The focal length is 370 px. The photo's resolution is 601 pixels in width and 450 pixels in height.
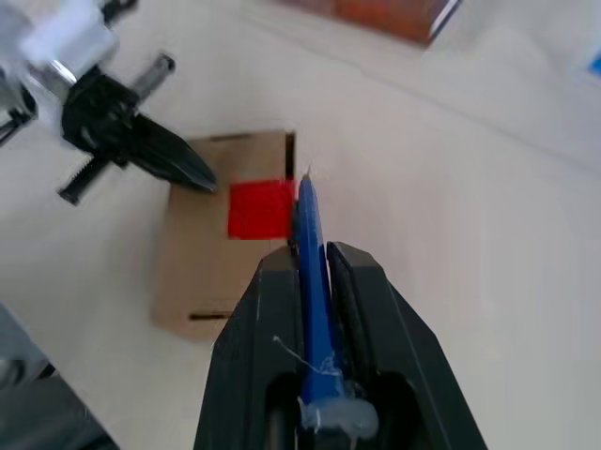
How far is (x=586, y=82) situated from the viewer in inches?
13.58

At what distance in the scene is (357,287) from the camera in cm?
7.0

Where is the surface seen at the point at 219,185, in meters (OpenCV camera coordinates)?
(-0.054, -0.028, 0.272)

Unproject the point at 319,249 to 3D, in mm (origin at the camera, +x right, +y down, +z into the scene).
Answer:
(6, 6, 88)

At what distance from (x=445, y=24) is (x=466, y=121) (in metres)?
0.14

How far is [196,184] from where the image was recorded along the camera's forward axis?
0.26 metres

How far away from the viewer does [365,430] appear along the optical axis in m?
0.06

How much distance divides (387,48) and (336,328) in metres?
0.41

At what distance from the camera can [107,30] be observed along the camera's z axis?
0.697ft

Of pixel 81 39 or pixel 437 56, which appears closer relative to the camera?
pixel 81 39

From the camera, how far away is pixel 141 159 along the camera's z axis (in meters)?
0.25

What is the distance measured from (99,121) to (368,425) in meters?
0.24

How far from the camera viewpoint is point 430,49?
392 millimetres

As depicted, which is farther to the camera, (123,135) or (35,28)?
(123,135)

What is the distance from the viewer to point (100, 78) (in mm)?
221

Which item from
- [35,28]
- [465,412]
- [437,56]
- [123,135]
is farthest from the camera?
[437,56]

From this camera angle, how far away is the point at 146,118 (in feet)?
0.85

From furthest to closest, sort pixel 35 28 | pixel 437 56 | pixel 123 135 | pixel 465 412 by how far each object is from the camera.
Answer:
pixel 437 56
pixel 123 135
pixel 35 28
pixel 465 412

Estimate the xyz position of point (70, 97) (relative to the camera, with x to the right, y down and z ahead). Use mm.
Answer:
(-129, -72, 213)

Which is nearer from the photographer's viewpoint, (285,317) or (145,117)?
(285,317)

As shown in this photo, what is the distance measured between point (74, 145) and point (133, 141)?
0.04 metres

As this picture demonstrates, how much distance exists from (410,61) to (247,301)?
1.284 feet
